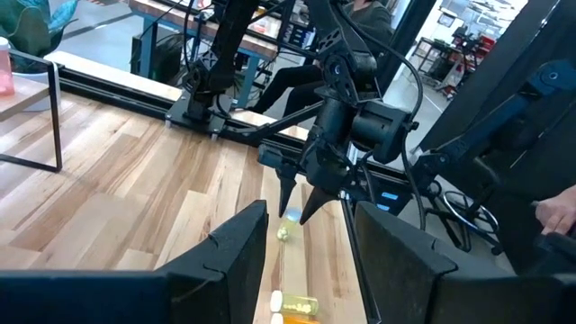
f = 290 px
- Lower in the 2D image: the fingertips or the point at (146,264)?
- the point at (146,264)
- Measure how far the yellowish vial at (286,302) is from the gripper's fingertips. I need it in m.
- 0.356 metres
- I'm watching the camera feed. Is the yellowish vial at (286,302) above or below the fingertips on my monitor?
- below
